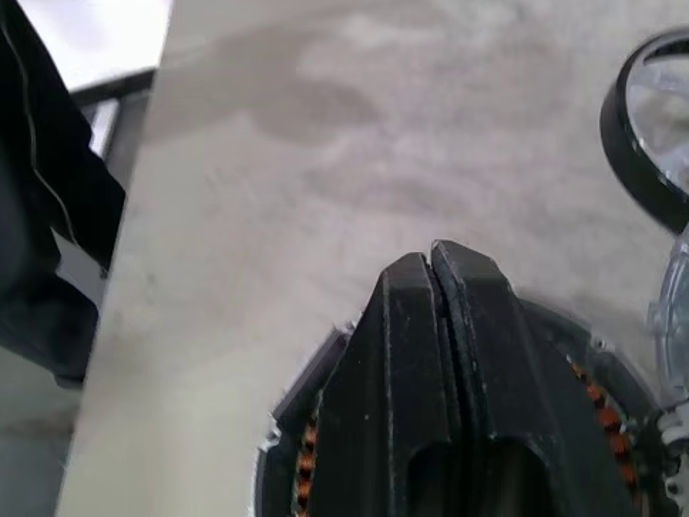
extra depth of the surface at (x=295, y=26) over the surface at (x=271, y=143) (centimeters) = 5.9
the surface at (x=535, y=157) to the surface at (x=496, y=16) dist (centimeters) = 10.2
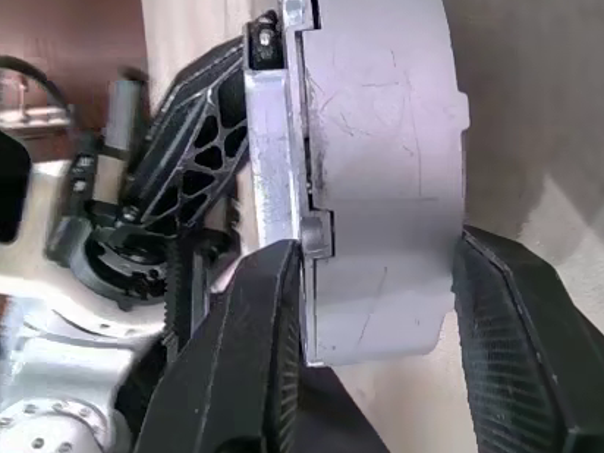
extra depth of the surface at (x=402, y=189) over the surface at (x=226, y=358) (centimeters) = 2.4
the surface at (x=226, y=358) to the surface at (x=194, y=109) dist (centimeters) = 9.2
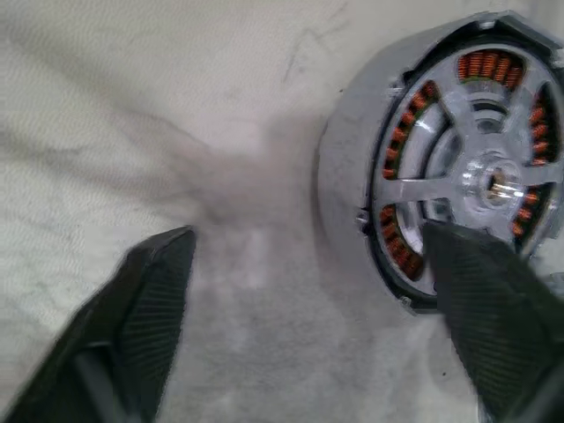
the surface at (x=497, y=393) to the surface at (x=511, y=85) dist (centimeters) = 9.6
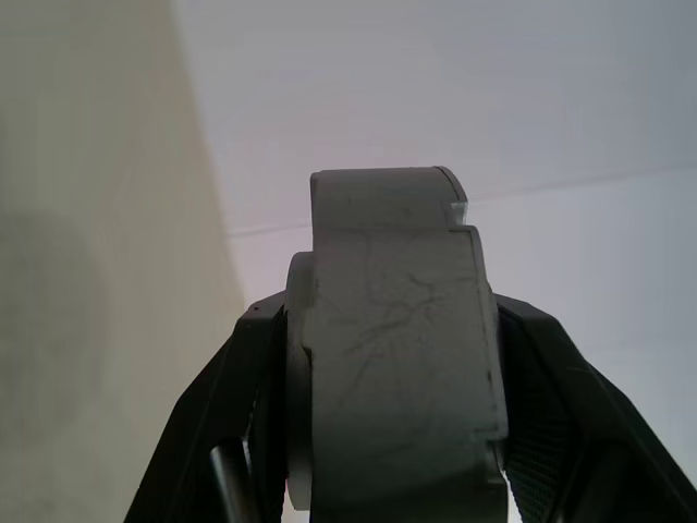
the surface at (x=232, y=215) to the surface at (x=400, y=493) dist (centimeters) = 60.6
